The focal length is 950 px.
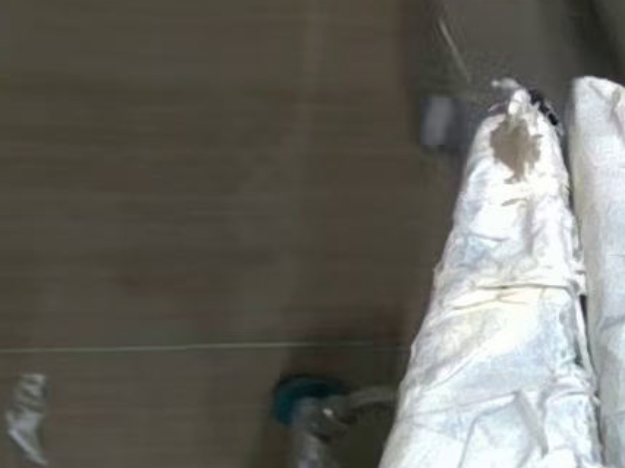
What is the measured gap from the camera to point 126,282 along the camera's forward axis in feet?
1.81

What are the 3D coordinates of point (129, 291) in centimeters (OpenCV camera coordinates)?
(-9.8, 3.1, 55.6)

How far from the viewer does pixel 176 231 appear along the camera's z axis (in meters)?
0.52

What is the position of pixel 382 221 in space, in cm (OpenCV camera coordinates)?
(4.1, -0.7, 53.1)

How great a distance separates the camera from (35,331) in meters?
0.57

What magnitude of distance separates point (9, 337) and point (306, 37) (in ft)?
0.86

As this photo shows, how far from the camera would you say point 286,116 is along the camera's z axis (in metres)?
0.47

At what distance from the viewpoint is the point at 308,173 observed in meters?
0.50

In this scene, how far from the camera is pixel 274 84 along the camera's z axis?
1.478ft

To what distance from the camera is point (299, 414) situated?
0.64 m

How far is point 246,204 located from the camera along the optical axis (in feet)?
1.68

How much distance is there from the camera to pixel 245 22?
420 millimetres

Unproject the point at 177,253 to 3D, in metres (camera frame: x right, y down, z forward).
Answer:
(-0.070, 0.010, 0.536)
